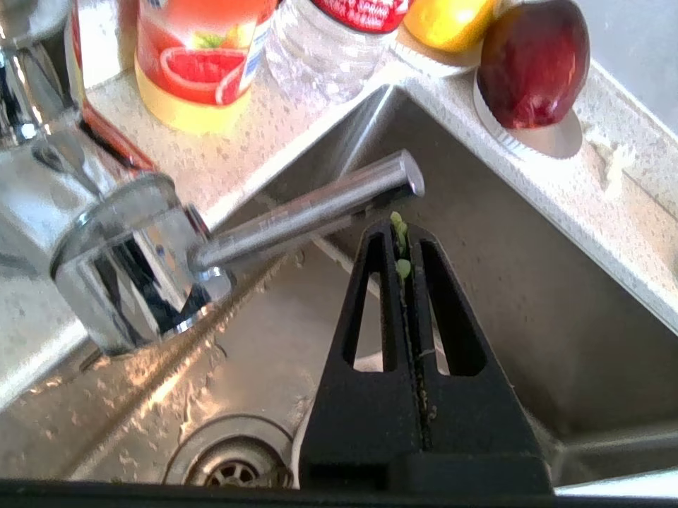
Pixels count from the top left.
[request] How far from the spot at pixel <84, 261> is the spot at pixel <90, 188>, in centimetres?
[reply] approx 2.1 cm
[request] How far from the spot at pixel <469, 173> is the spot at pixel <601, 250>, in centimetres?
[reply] approx 12.4 cm
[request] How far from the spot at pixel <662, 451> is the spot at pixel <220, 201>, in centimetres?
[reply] approx 47.0 cm
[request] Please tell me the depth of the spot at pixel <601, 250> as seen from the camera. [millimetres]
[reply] Roughly 362 mm from the viewpoint.
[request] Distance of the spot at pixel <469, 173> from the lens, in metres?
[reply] Maybe 0.381 m.
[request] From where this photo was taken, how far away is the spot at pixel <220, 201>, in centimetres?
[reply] The depth is 23.8 cm.
